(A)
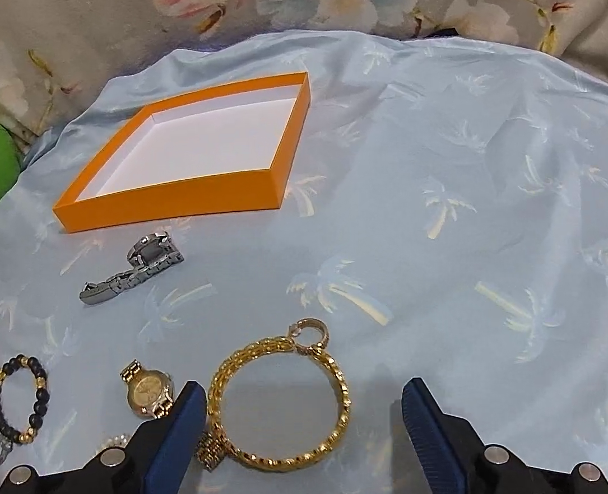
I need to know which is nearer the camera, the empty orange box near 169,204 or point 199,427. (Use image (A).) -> point 199,427
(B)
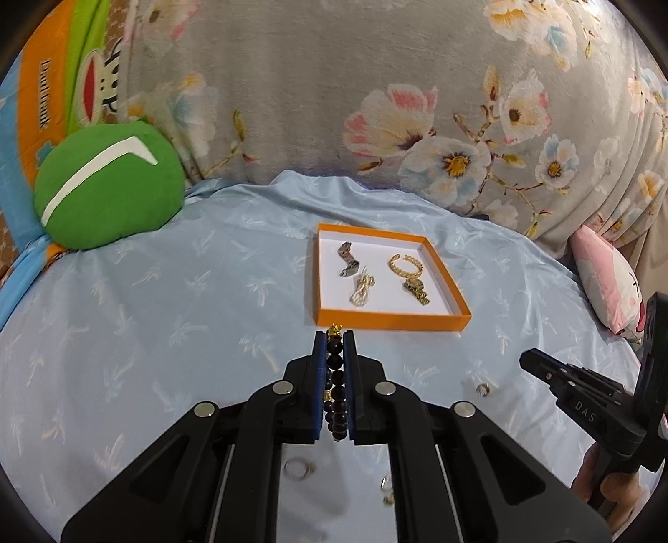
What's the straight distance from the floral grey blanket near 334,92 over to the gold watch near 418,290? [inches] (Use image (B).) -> 15.3
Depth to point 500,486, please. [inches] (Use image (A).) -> 2.1
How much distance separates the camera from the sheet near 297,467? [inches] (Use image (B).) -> 6.4
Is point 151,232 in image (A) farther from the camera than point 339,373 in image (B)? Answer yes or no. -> Yes
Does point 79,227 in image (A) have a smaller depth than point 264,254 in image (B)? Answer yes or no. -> Yes
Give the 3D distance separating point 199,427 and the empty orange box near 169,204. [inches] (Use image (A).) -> 6.8
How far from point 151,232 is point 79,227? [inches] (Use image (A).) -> 3.4
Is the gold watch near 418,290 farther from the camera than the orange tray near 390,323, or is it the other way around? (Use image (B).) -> gold watch
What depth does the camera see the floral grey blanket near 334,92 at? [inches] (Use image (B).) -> 15.8
